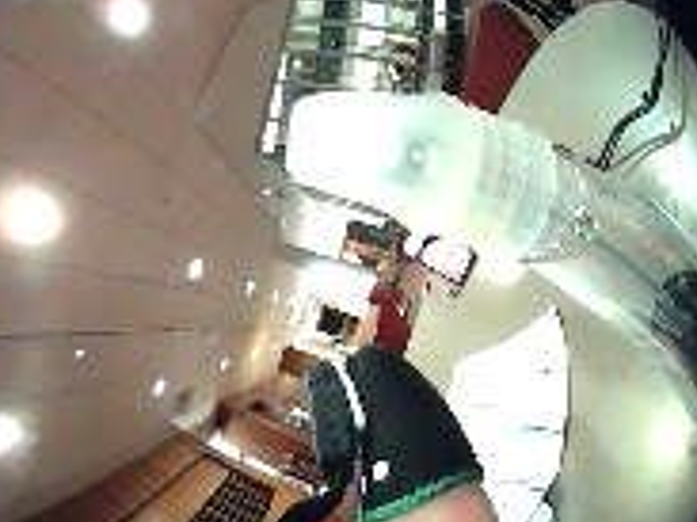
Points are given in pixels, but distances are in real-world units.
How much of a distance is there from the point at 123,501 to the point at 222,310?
2.96 metres

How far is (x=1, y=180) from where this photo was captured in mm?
824

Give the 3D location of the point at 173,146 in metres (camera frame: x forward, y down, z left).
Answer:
(2.180, -1.054, 1.427)

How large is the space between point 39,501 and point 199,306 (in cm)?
297.4

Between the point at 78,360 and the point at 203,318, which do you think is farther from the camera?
the point at 203,318

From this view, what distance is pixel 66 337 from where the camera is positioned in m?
1.47

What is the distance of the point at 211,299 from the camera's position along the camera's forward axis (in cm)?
357.3

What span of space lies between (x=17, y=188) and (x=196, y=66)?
184.1cm

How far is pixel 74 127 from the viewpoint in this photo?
3.981 ft

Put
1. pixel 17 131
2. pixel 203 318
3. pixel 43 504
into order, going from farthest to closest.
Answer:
pixel 203 318, pixel 43 504, pixel 17 131

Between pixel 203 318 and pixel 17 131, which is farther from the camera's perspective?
pixel 203 318

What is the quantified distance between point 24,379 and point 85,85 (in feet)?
6.91

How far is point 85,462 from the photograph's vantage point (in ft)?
5.78

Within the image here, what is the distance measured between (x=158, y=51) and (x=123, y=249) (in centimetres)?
163.8

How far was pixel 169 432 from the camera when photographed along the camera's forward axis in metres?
3.33

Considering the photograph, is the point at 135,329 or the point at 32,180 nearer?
the point at 32,180

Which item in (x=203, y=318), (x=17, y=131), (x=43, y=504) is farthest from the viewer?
(x=203, y=318)

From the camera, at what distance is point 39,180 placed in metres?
1.07

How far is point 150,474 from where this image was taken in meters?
2.66

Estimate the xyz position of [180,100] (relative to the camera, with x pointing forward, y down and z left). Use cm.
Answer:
(209.3, -143.6, 130.4)

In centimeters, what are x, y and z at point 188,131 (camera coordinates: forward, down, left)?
(231.0, -123.5, 134.9)

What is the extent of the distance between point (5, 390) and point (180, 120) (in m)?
2.61

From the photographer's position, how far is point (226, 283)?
3872 mm
